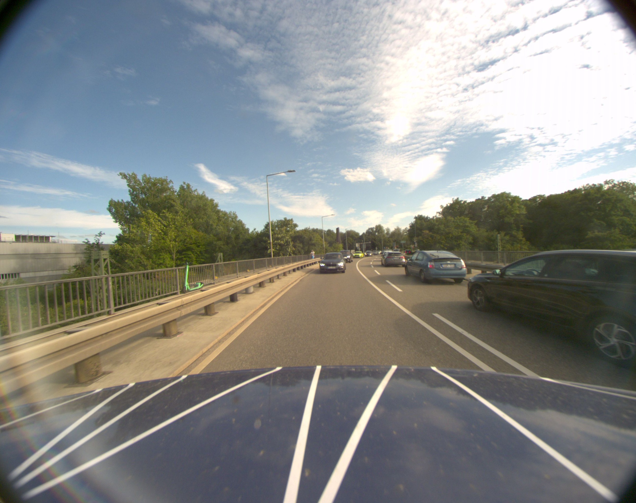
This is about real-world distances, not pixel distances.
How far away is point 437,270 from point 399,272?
676 cm

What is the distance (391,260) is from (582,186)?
272 feet

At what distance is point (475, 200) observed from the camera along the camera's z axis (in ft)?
237

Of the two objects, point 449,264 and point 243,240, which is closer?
point 449,264

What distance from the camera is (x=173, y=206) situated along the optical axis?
6157 centimetres

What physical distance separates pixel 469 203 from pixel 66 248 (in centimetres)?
13216

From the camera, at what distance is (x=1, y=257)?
62.1m

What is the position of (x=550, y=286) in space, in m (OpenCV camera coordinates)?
(3.91, 0.54, 3.78)

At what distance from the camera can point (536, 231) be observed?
208ft

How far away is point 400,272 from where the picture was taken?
53.9ft

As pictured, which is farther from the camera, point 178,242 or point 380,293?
point 178,242

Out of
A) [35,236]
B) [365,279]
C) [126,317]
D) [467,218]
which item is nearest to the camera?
[126,317]

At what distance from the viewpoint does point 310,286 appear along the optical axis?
10658 mm

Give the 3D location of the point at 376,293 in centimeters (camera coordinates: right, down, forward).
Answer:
(219, 152, 862)

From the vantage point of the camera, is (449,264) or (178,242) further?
(178,242)

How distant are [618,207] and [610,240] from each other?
70.0 ft

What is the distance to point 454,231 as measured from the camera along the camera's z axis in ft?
173

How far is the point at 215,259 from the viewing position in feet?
173

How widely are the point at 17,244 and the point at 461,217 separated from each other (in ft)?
410

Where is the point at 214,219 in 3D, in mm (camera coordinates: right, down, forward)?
(-32258, -10671, 69045)

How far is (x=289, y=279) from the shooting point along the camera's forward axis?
41.4 feet

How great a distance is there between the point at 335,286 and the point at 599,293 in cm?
784

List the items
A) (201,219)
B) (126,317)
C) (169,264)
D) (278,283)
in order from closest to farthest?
(126,317)
(278,283)
(169,264)
(201,219)
